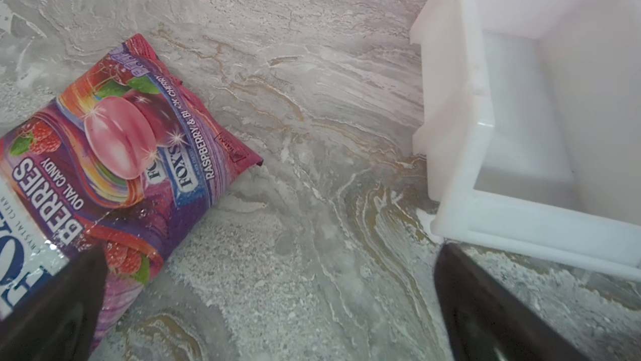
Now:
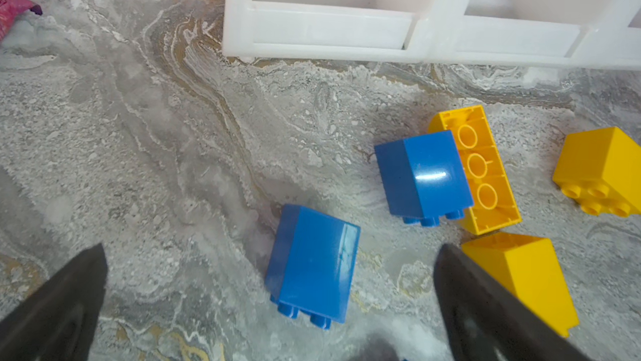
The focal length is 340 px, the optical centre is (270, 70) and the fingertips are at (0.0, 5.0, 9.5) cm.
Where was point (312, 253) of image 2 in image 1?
out of view
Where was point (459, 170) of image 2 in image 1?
out of view
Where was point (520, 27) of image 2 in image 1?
out of view
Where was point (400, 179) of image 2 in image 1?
out of view
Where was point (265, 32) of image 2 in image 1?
[482, 221]
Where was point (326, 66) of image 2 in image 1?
[523, 264]
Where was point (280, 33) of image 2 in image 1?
[497, 225]
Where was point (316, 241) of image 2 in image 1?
out of view
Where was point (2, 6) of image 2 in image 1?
[242, 160]
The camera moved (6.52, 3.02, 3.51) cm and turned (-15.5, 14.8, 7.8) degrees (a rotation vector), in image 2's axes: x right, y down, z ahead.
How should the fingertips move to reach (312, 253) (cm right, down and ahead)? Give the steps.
In image 1: out of view, so can't triangulate
Depth ≈ 15.6 cm
Right of the camera ≈ 1.9 cm
Down from the camera ≈ 7.9 cm
Offset = (right, down, depth) - fingertips = (1.9, 7.9, 15.6) - (0.0, 5.0, 9.5) = (1.9, 2.9, 6.1) cm
Between the fingers? no
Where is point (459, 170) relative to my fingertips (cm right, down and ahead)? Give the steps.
In image 1: out of view, so can't triangulate
Depth ≈ 18.4 cm
Right of the camera ≈ 10.3 cm
Down from the camera ≈ 5.1 cm
Offset = (right, down, depth) - fingertips = (10.3, 5.1, 18.4) - (0.0, 5.0, 9.5) = (10.3, 0.1, 8.9) cm
Between the fingers? no
